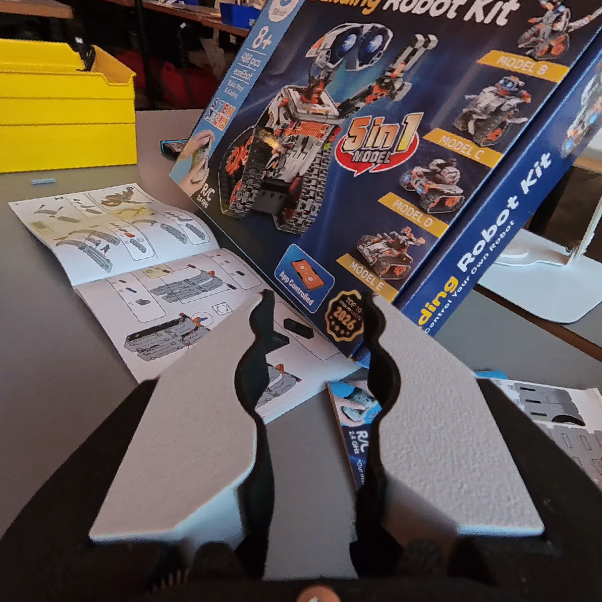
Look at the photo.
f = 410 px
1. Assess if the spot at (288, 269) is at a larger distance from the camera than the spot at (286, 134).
no
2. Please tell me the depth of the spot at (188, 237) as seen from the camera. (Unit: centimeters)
The depth is 37.2 centimetres.
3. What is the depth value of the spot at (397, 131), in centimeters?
I'd say 24.9 centimetres.
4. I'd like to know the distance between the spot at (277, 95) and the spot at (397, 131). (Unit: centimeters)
Roughly 13.9 centimetres in a straight line.
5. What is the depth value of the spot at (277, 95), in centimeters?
About 34.5 centimetres from the camera.
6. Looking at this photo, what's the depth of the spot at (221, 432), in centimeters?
Maybe 8.0 centimetres.
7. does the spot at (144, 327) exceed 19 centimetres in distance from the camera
yes
